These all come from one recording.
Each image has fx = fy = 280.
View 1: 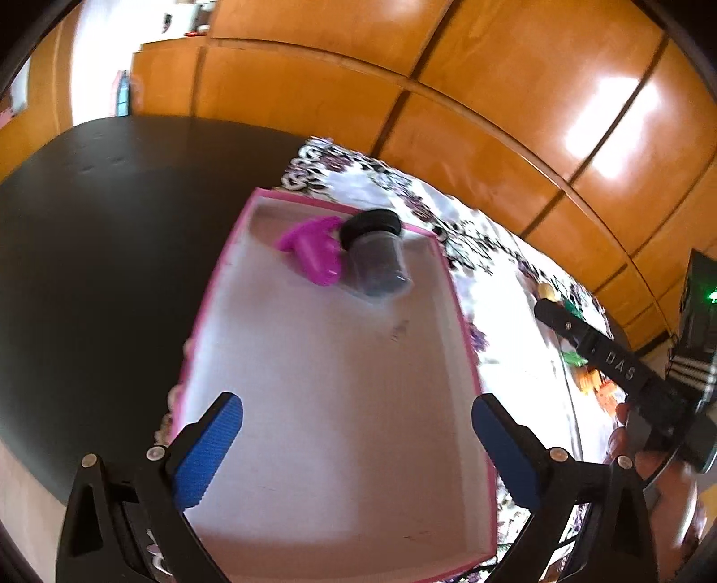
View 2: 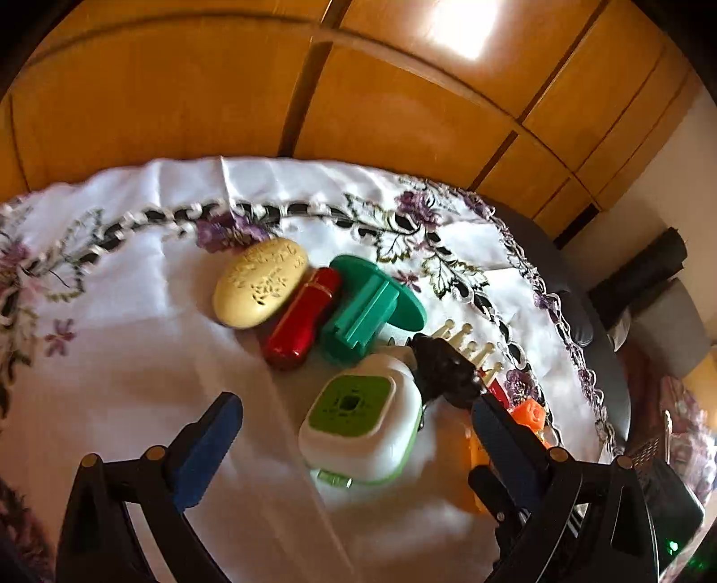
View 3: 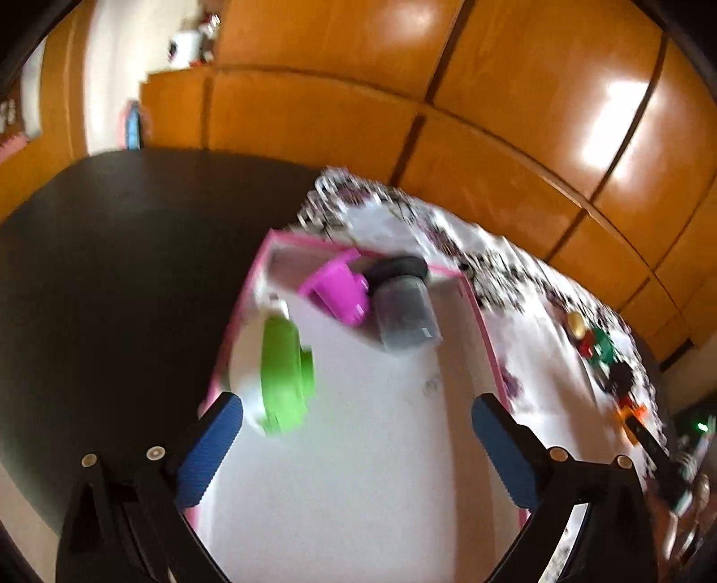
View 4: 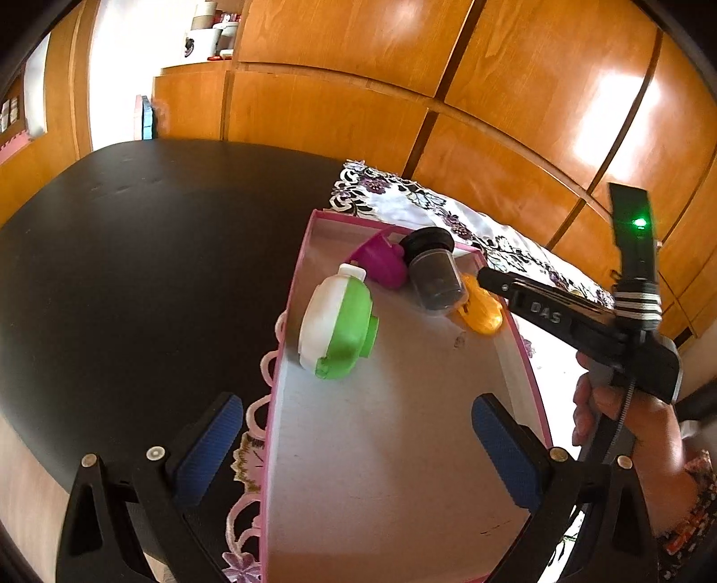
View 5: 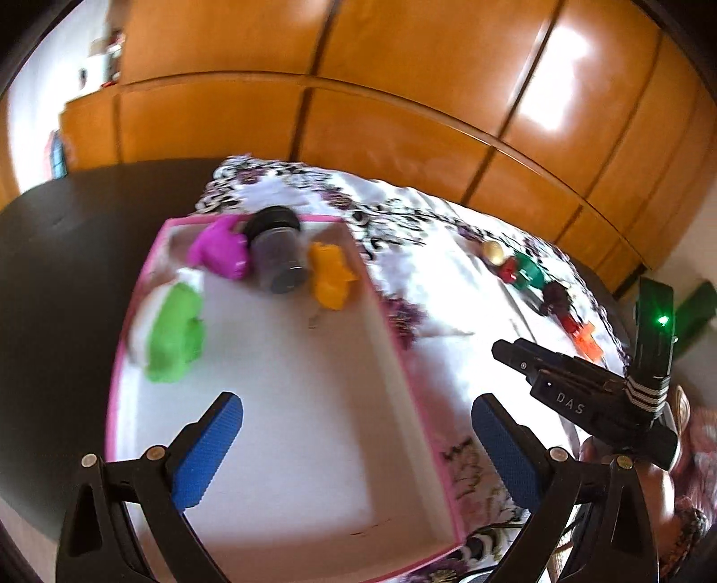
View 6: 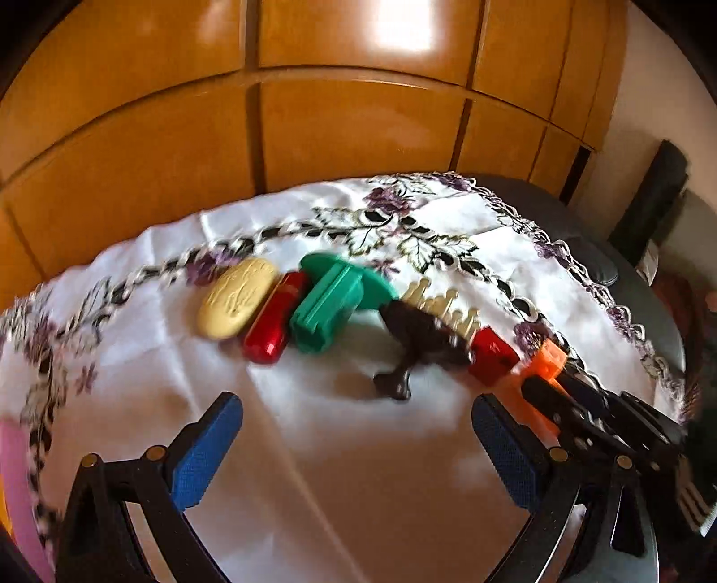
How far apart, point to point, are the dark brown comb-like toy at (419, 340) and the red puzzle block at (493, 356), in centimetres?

Best guess: 6.8 centimeters.

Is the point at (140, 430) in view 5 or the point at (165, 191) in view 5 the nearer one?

The point at (140, 430) in view 5, it seems.

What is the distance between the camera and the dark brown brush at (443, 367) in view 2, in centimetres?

Around 14.3 centimeters.

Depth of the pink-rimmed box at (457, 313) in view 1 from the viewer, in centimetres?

22.2 centimeters from the camera.

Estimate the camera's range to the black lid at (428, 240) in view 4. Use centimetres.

Roughly 22.7 centimeters from the viewpoint.

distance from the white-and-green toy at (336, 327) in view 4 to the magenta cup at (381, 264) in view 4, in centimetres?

Around 10.3 centimeters.

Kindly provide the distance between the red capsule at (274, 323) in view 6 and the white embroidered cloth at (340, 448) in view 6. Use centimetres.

Roughly 8.3 centimeters in a straight line.

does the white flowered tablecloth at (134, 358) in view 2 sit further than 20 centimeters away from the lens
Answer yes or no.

No

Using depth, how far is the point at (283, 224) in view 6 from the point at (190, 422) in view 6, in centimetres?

~20.5 centimeters

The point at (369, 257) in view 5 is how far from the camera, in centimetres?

Around 30.3 centimeters.

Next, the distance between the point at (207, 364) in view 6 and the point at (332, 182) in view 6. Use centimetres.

My estimate is 28.0 centimeters.

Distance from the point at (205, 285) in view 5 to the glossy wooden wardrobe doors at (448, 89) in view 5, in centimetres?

About 50.5 centimeters apart.

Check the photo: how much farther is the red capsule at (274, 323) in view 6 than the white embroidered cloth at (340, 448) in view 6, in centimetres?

By about 2.7 centimeters.

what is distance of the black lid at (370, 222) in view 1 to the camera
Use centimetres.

I'd say 21.4 centimeters.

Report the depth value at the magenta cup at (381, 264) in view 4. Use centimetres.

I'd say 22.8 centimeters.

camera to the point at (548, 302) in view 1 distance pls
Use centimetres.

Somewhere near 17.0 centimeters.

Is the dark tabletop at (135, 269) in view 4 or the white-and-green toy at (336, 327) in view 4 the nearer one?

The white-and-green toy is nearer.

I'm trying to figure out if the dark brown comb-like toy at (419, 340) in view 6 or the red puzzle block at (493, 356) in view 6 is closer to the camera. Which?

Should be the dark brown comb-like toy.

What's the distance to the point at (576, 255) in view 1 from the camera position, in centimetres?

Approximately 54.4 centimeters.

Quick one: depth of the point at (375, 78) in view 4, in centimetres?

Estimated at 34.0 centimeters.

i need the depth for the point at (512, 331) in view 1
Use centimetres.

28.9 centimeters from the camera.

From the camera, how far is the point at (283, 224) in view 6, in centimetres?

Depth: 26.3 centimeters.

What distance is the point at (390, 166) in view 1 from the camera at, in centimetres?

That's 43.4 centimeters.

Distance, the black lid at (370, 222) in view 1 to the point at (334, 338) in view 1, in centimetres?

The distance is about 9.7 centimeters.

